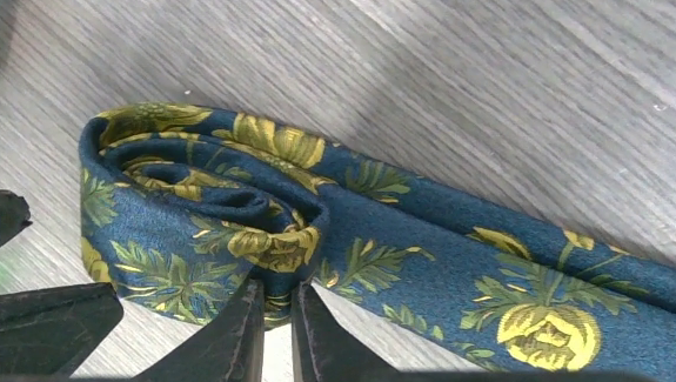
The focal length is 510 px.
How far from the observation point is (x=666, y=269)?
13.3 cm

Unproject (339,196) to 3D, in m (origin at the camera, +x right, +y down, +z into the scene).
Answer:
(0.000, 0.002, 0.147)

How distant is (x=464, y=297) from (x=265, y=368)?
92 millimetres

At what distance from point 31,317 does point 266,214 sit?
0.207 ft

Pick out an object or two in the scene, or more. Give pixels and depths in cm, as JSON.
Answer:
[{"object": "grey wood-grain table", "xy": [559, 85], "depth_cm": 13.0}]

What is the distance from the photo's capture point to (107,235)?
130 mm

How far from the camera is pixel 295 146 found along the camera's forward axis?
6.02 inches

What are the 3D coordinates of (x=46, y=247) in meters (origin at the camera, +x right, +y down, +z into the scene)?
(-0.132, 0.025, 0.215)

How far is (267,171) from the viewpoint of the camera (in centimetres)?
15.0

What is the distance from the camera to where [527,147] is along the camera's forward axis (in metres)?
0.137

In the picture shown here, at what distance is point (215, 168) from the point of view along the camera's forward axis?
153mm

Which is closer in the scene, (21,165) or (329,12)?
(329,12)

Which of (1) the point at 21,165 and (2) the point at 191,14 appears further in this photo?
(1) the point at 21,165

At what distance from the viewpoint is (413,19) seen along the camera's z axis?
0.446ft

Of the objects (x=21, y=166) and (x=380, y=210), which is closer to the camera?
(x=380, y=210)

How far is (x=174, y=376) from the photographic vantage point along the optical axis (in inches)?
2.93

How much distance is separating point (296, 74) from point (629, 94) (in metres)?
0.084

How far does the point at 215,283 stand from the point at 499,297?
0.077 metres
